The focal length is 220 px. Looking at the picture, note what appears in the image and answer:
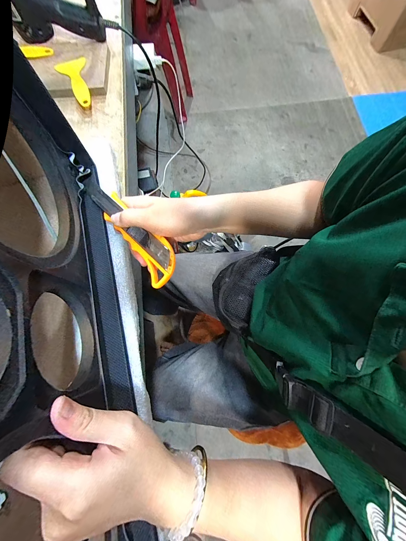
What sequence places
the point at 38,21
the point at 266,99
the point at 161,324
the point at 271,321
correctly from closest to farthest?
the point at 271,321, the point at 38,21, the point at 161,324, the point at 266,99

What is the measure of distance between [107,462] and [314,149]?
68.06 inches

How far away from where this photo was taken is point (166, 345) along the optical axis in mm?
970

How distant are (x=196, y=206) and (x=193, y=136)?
1.41 m

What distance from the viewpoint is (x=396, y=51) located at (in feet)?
5.39

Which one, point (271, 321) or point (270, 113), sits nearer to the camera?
point (271, 321)

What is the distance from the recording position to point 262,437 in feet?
1.61

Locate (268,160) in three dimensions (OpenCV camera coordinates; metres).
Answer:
(0.416, -0.699, 1.398)

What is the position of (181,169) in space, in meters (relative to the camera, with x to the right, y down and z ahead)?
(-0.134, -0.631, 1.370)

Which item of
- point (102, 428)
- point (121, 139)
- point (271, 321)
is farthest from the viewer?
point (121, 139)

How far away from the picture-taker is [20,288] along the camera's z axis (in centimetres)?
14.2

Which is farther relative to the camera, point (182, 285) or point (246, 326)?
point (182, 285)

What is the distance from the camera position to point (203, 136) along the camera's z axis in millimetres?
1427

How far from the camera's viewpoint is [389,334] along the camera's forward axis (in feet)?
0.47

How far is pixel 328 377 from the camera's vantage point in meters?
0.20

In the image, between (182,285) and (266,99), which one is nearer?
(182,285)

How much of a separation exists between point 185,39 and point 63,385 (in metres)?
2.35

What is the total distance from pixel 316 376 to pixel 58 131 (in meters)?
0.38

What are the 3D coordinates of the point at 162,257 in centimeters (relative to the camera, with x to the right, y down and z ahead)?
(-4.6, -1.5, 24.6)

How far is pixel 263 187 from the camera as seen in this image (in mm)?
1331

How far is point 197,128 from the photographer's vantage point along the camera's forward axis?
56.82 inches

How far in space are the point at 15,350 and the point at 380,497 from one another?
0.27 metres

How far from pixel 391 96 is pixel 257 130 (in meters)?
0.99
